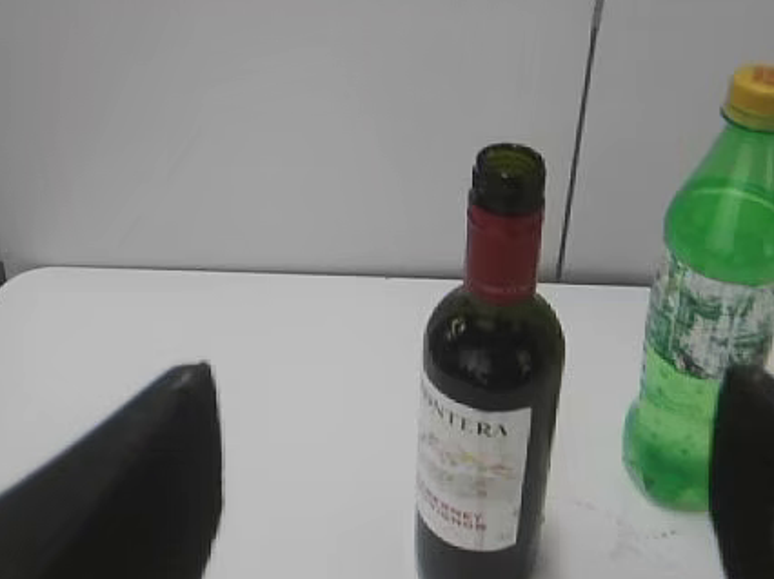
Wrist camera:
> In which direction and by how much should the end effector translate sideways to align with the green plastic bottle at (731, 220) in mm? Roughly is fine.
124 millimeters to the right.
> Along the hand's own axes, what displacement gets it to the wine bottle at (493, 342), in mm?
14 millimeters to the right, then 105 millimeters down, then 208 millimeters forward.
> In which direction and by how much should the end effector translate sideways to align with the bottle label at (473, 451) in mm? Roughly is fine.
7 millimeters to the right.
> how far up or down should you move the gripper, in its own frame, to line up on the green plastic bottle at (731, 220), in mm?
80 millimeters down.
